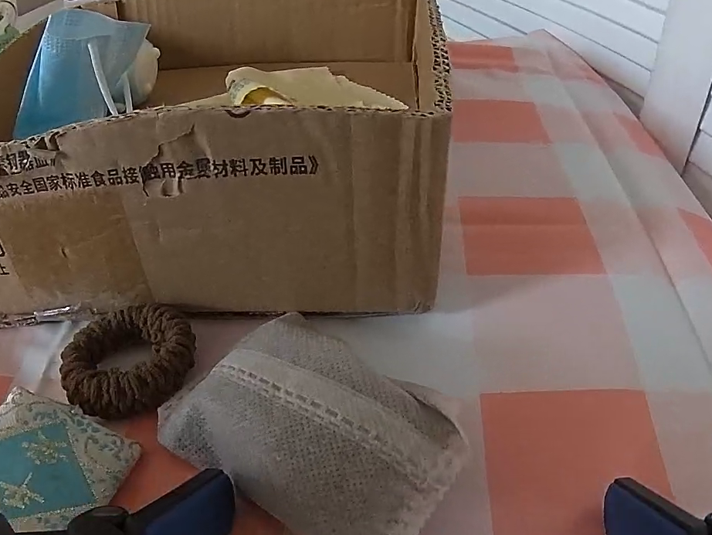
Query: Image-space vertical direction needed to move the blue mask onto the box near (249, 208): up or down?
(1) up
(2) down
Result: 2
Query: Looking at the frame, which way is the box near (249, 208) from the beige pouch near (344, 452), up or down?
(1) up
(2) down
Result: 1
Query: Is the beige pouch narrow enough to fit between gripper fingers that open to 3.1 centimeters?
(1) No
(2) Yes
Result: 1
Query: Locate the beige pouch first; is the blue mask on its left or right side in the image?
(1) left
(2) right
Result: 1
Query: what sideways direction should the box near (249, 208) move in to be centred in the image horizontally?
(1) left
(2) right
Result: 2
